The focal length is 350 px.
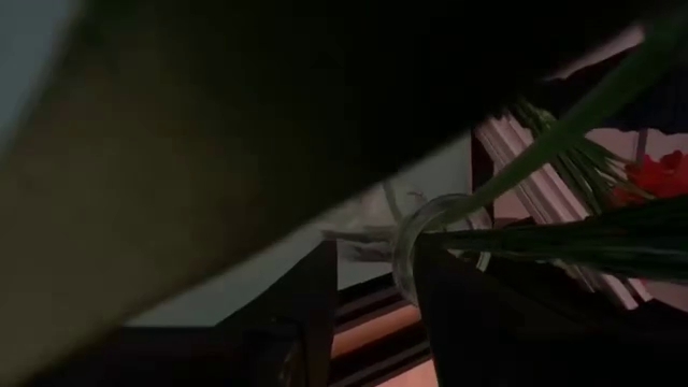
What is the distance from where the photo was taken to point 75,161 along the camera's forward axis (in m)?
0.155

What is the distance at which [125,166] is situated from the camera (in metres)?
0.164

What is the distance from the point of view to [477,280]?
77mm

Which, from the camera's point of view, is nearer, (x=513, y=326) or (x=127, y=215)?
(x=513, y=326)

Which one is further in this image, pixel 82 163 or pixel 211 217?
pixel 211 217

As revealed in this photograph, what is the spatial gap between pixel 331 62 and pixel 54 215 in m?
0.152

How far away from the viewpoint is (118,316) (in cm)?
17.9

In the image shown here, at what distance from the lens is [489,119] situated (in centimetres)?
24.1

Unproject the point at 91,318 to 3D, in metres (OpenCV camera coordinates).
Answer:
(-0.129, 0.062, 0.174)

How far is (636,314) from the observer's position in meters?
0.171

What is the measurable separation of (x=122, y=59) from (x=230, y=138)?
0.186ft

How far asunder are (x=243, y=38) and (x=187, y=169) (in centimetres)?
7.1

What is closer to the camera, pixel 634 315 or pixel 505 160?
pixel 634 315

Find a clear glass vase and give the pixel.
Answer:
(410, 241)

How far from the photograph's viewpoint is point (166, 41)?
15.8 centimetres

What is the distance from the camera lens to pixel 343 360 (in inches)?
9.57

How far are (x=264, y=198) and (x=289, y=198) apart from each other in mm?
14

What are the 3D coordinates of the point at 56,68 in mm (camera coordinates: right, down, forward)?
(-123, -54, 146)
